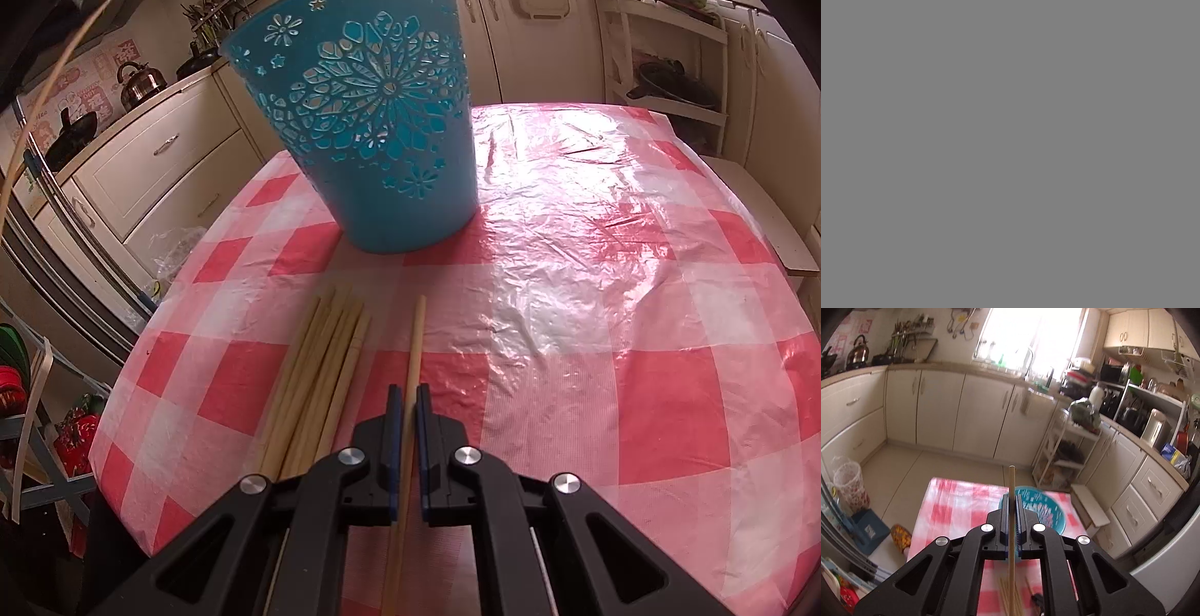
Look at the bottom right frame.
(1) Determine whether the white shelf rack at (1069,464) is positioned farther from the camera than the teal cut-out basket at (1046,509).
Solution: Yes
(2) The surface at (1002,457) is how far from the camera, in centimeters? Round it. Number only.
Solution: 129
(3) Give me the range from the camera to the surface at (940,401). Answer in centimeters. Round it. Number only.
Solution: 96
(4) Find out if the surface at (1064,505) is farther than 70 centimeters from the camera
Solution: No
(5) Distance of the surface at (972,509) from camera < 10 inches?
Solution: No
